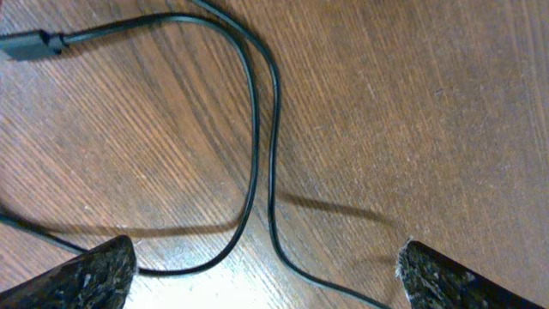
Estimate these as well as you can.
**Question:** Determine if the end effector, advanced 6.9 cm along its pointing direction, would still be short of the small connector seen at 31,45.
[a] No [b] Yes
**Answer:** a

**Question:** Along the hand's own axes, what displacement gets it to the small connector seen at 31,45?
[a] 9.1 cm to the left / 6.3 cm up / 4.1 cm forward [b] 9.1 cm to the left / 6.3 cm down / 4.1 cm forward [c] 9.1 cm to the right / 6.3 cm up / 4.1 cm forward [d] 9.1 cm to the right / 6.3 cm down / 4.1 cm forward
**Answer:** a

